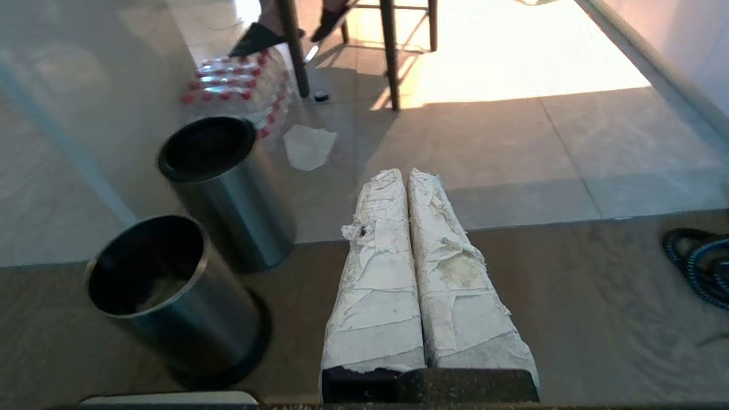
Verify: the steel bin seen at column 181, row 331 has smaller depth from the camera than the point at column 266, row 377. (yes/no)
Yes
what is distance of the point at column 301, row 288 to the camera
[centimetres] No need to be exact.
93
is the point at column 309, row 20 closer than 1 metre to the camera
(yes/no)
No
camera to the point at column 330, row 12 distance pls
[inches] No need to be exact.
55
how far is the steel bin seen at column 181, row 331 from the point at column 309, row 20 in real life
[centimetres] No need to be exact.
169
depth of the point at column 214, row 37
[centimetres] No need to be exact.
190
